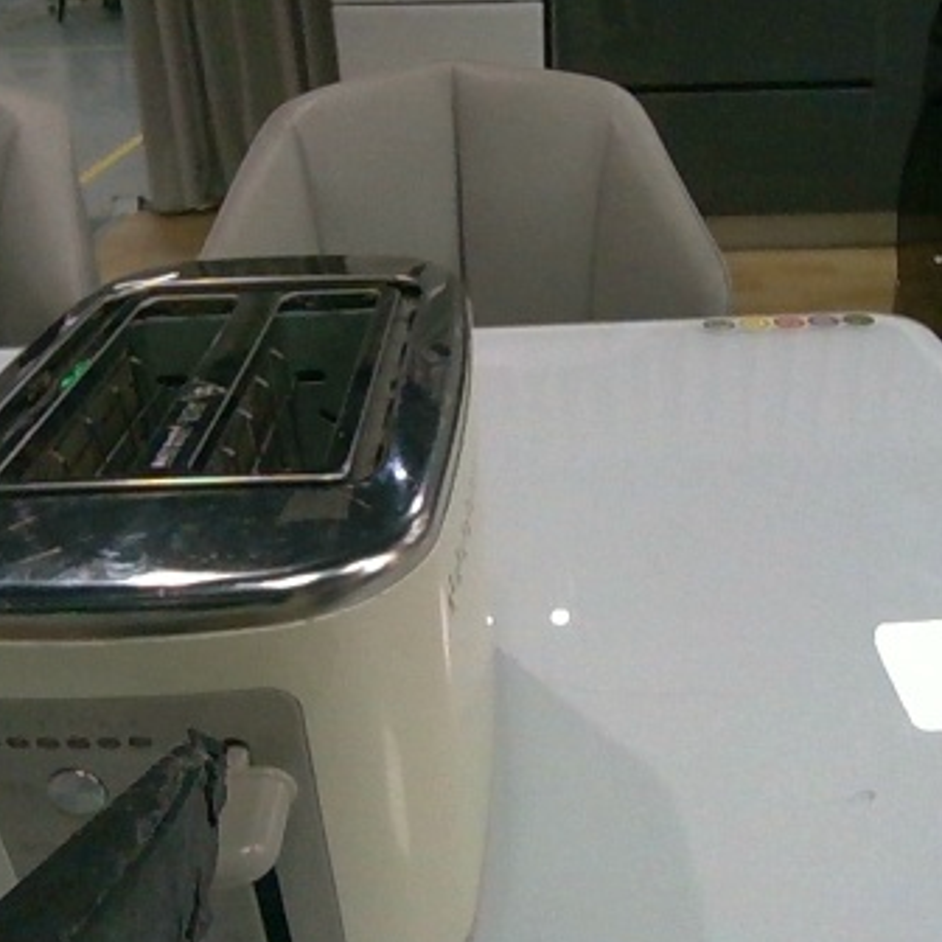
The gap from the gripper tips to the toaster at 208,626 is around 17.6 cm.
